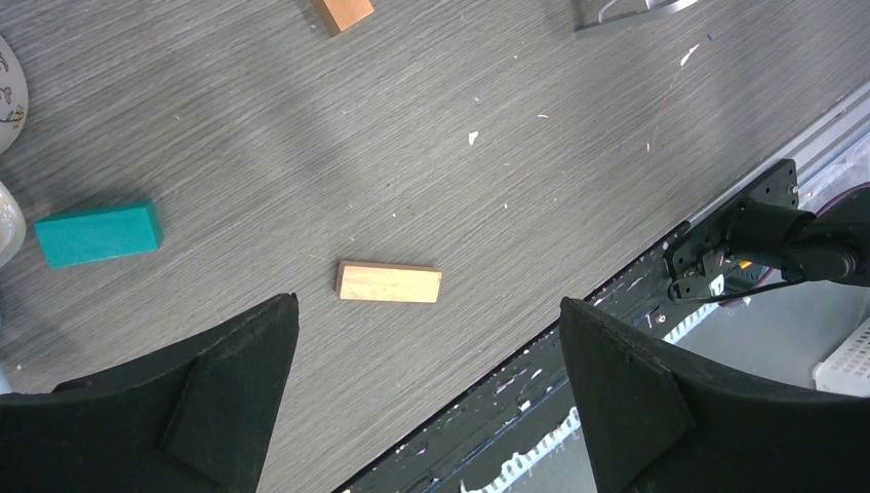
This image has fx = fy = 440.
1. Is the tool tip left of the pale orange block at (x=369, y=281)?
no
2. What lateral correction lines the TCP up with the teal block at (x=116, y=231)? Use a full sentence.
To line the gripper up with the teal block at (x=116, y=231), it needs to move 17 centimeters to the left.
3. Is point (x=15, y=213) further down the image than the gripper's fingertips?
No.
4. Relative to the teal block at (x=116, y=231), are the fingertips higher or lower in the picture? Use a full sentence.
In the picture, the fingertips appear lower than the teal block at (x=116, y=231).
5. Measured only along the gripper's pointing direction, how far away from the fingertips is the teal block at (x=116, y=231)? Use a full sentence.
Measured along the approach axis, the fingertips are short of the teal block at (x=116, y=231) by 7 centimeters.
